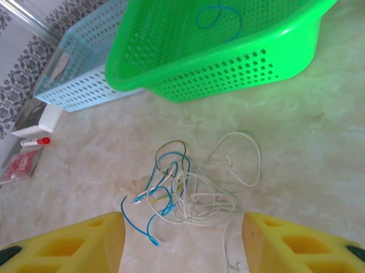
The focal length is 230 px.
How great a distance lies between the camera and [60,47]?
1.753 feet

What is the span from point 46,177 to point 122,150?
0.742 feet

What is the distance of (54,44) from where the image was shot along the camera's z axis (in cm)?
75.9

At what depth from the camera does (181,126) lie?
0.999 feet

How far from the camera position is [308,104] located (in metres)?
0.219

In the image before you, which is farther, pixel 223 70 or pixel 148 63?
pixel 148 63

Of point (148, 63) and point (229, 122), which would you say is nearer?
point (229, 122)

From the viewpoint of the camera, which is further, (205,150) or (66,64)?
(66,64)

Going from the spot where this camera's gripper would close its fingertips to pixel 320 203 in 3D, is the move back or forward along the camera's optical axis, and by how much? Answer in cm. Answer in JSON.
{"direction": "forward", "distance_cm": 8.6}

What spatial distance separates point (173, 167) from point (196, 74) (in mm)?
118

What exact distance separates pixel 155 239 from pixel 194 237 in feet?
0.166

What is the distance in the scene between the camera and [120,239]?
8.7 cm

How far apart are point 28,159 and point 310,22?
61.6 cm

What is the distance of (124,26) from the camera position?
0.316 m

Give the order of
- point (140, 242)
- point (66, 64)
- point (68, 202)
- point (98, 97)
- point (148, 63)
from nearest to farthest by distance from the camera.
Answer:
1. point (140, 242)
2. point (148, 63)
3. point (68, 202)
4. point (98, 97)
5. point (66, 64)

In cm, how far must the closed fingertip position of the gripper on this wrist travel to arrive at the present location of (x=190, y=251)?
15.1

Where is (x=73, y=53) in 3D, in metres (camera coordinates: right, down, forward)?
(-0.273, -0.213, 0.555)

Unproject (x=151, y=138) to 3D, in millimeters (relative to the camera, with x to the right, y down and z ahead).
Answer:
(-46, 0, 329)

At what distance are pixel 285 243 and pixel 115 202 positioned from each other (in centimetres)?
28.0

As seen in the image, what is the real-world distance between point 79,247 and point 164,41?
1.144ft

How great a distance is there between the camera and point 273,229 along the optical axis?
2.89 inches

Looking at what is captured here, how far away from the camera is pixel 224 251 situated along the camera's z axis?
205 millimetres

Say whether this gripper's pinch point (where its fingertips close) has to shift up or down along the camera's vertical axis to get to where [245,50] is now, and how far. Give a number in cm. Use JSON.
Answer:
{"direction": "up", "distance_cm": 10.3}

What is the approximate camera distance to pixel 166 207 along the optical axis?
258 millimetres

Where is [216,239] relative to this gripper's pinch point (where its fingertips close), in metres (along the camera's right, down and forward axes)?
(0.032, 0.061, 0.120)

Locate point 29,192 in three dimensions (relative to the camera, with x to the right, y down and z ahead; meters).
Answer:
(-0.332, 0.116, 0.481)

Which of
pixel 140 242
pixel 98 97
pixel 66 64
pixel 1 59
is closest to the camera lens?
pixel 140 242
